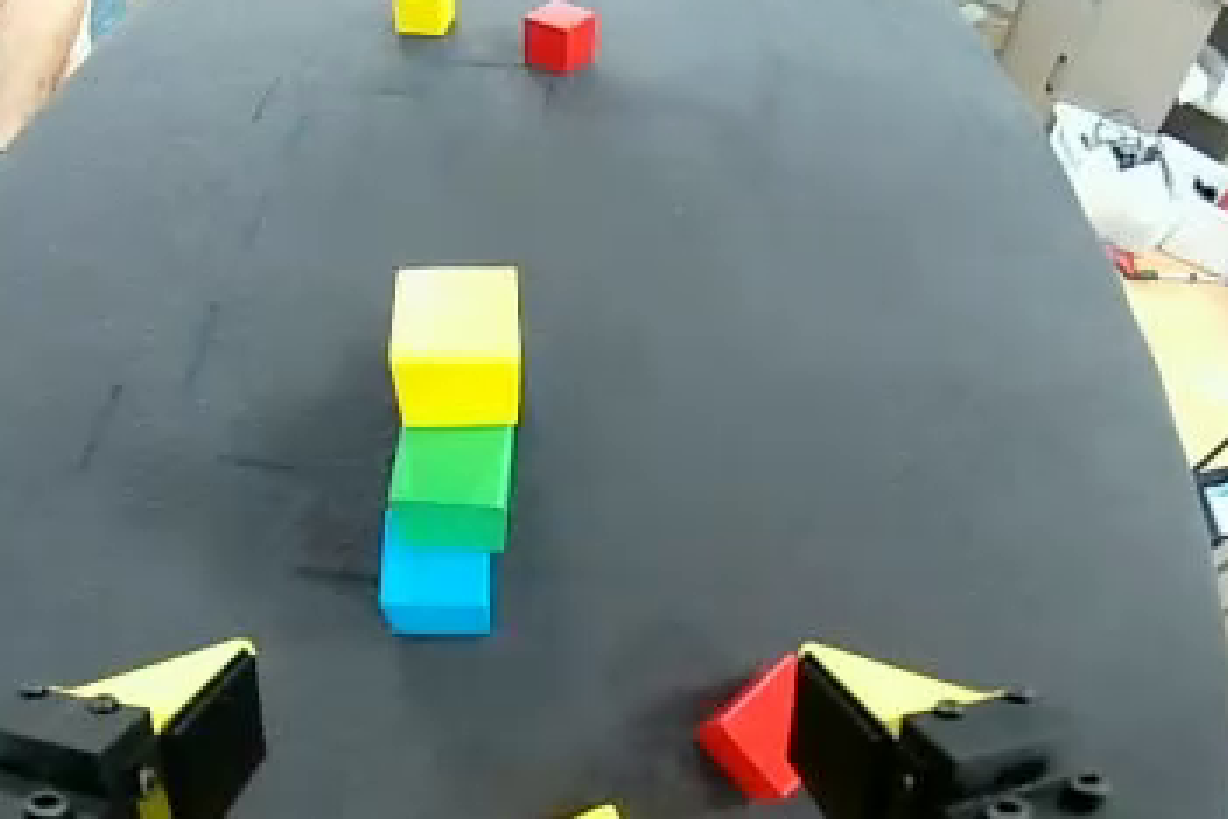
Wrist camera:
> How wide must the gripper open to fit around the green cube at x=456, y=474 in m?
0.031 m
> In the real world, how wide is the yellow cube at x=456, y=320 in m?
0.031 m
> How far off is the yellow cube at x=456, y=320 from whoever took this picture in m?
0.178 m
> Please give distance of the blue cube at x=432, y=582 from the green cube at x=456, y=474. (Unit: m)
0.035 m
